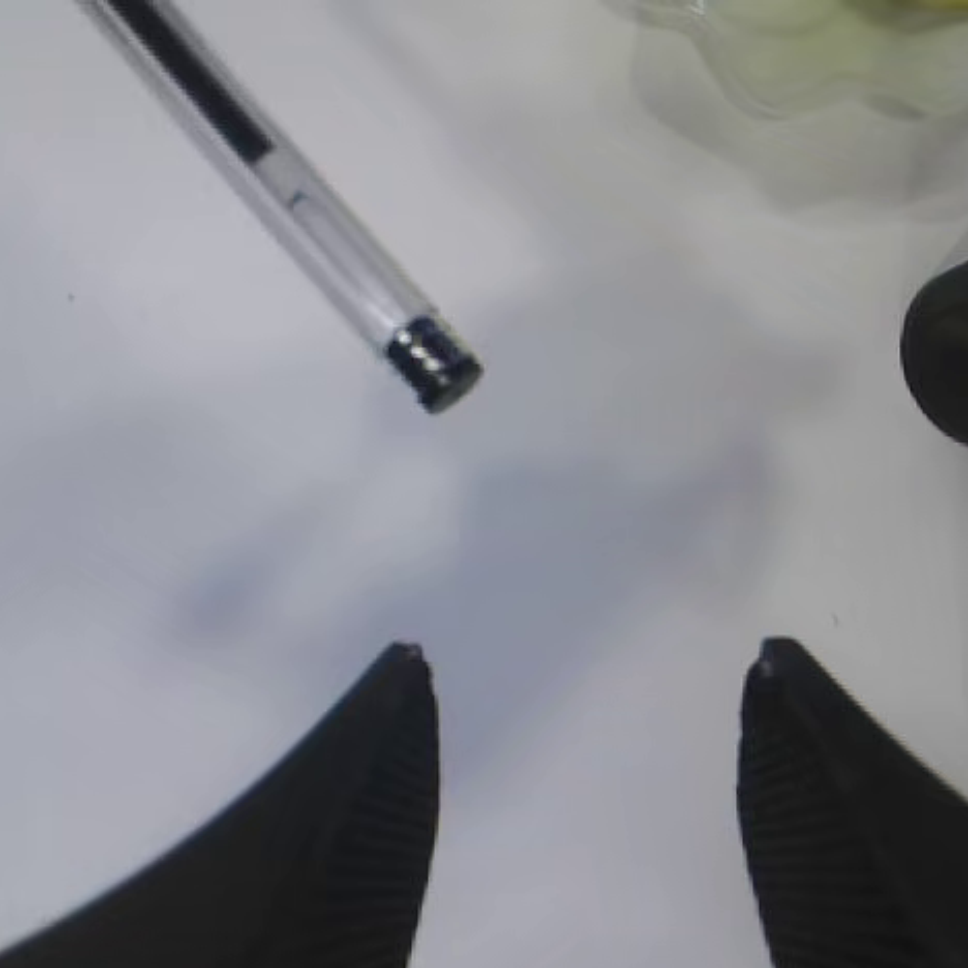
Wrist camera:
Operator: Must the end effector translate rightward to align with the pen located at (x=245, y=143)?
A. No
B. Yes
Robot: A
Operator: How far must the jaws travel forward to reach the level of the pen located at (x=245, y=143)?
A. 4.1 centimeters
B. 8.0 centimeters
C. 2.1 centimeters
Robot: C
